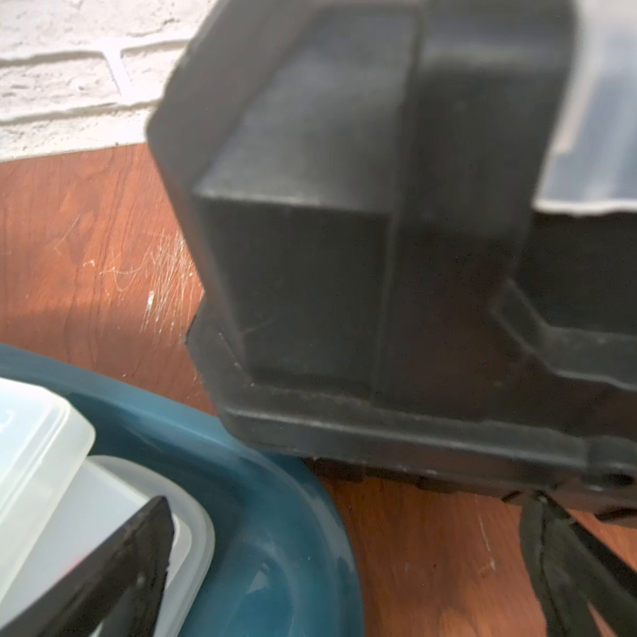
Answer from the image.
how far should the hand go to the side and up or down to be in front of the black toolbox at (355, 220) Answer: right by 0.0 cm, then up by 7.6 cm
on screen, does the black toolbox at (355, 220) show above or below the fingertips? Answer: above
